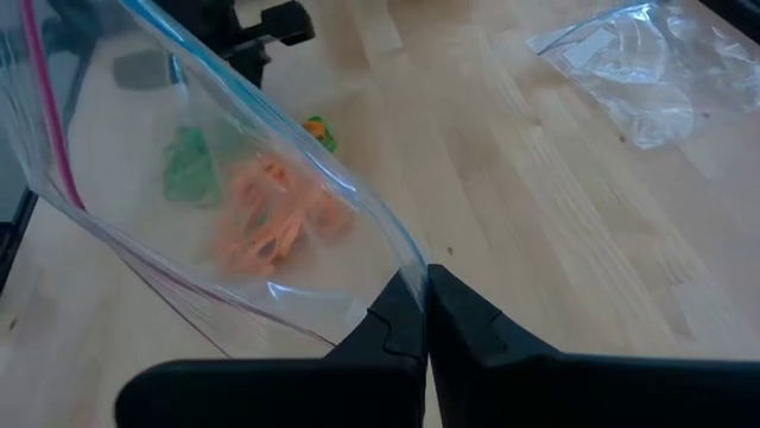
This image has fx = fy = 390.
How far must you still advance to be level with the white label seen at (582,52)? (Unit: cm) Just the number.
=> 30.5
Which vertical way does the arm shift, in its camera's picture, to aim straight at the white label seen at (582,52)?
=> up
From the jaws, how far left or right is the white label seen at (582,52)? (Unit: cm)
=> right: 18.0
